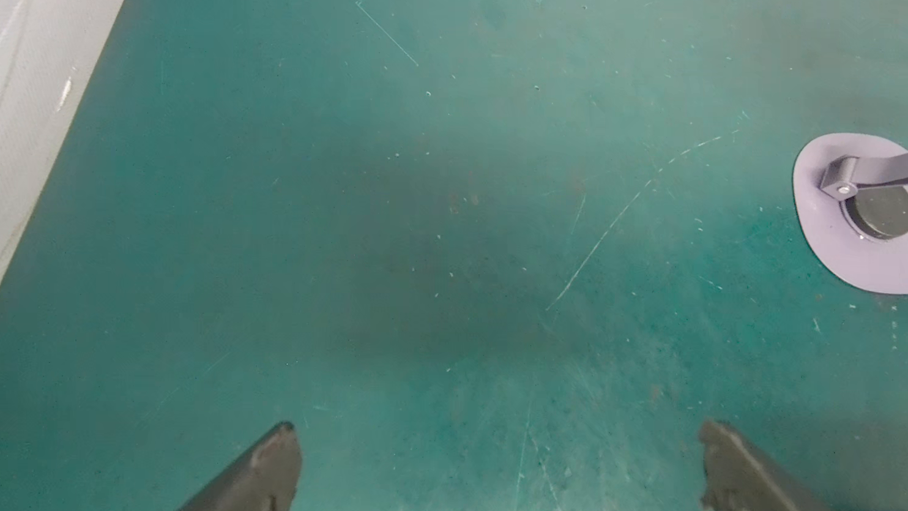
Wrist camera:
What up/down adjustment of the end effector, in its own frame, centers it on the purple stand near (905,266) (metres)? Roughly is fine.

down: 0.03 metres

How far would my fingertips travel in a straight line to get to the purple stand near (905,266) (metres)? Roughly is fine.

around 0.24 metres

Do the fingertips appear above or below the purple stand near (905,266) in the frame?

below

